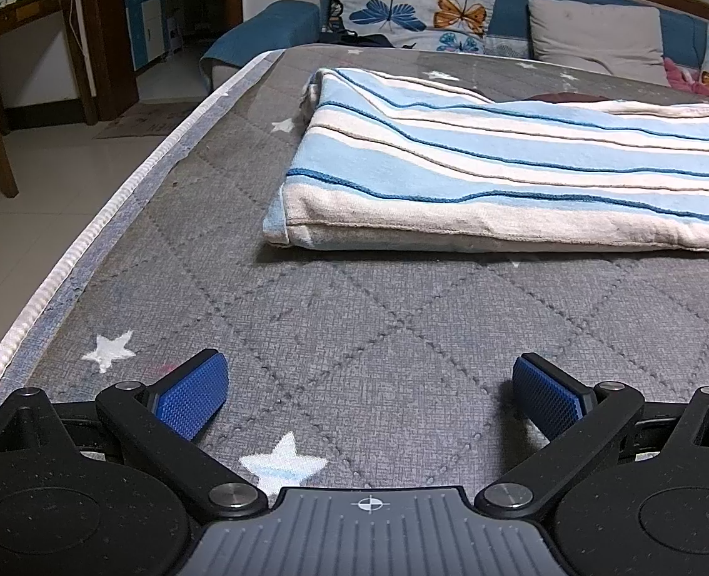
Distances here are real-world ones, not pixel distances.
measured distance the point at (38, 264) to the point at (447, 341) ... 160 centimetres
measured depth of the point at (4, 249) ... 139 centimetres
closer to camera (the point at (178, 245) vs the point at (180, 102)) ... the point at (178, 245)
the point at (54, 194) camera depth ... 164 centimetres
